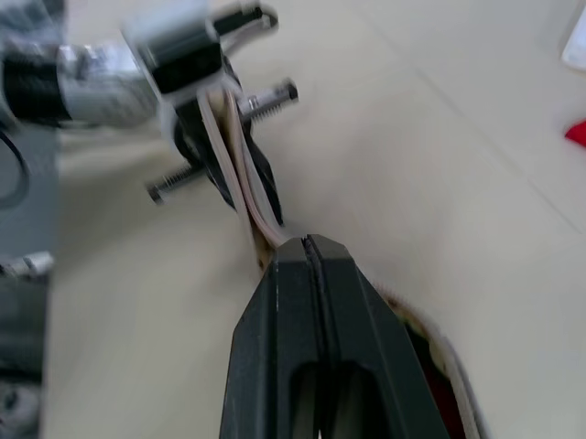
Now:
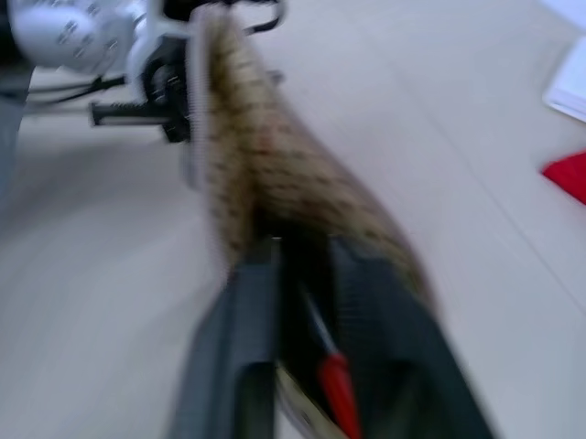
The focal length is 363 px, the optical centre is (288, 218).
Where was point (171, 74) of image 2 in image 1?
moved
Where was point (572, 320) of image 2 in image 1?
out of view
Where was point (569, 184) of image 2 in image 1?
out of view
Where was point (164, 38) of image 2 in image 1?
moved
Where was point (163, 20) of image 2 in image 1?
moved
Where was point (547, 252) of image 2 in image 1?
out of view
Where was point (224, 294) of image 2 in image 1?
on the gripper
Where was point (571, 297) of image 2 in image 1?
out of view
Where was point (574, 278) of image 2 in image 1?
out of view
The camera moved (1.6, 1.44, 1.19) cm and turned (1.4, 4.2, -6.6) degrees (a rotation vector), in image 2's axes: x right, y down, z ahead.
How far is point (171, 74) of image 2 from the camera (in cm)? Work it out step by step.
Match in image 1: it moved, so can't triangulate
Depth by eye ~ 21.7 cm
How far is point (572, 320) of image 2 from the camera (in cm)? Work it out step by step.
Match in image 1: out of view, so can't triangulate
Depth by eye ~ 27.3 cm
